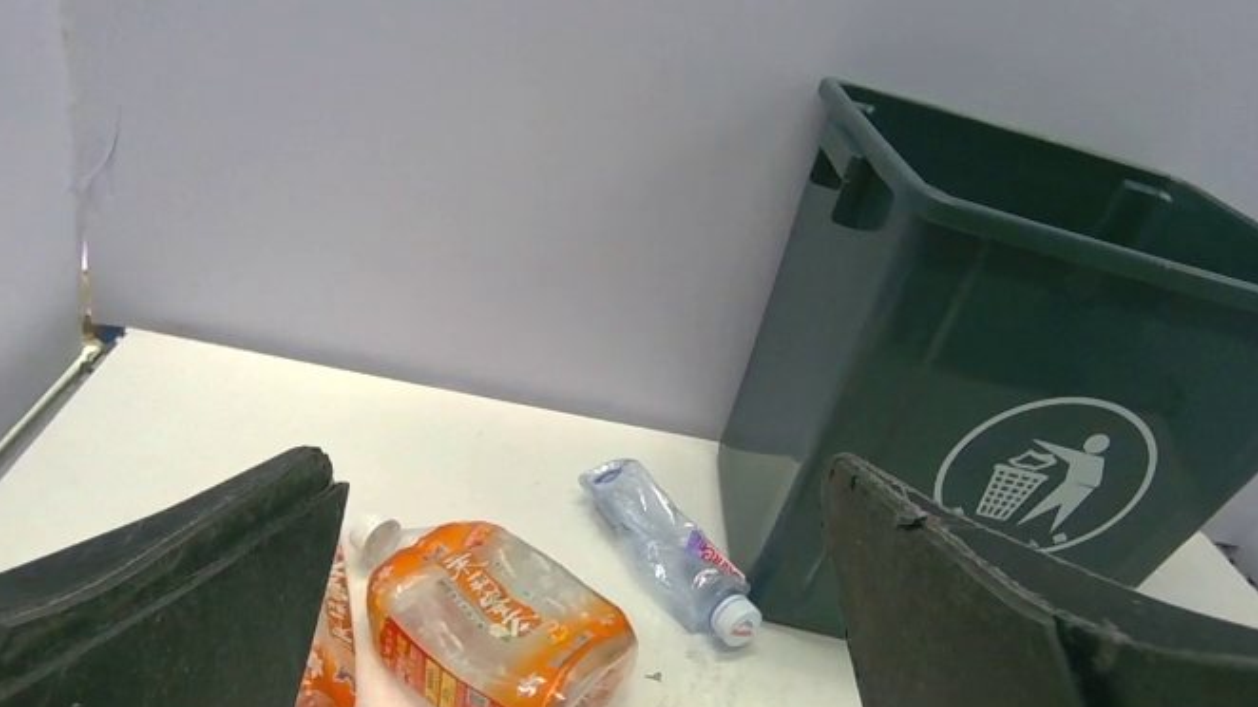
In camera coordinates, the bottle located at <700, 586> has a depth of 58 centimetres.
The true length of the bottle located at <700, 586>, not its pixel size, is 18 centimetres.
By my estimate, the bin located at <1059, 339> is 44 centimetres from the camera.
